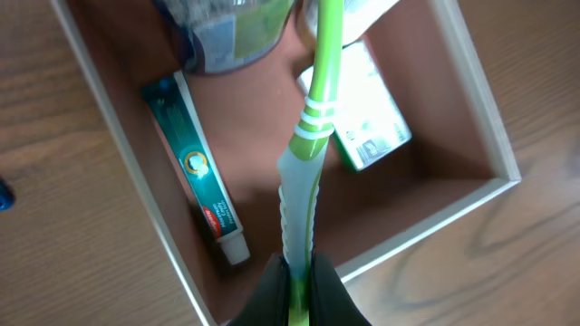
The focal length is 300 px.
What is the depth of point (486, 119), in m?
0.176
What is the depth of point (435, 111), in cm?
21.3
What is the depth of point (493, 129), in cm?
17.4
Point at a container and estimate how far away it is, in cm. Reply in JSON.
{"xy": [385, 205], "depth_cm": 24.0}
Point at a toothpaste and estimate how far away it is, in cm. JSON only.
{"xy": [166, 94], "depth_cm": 21.3}
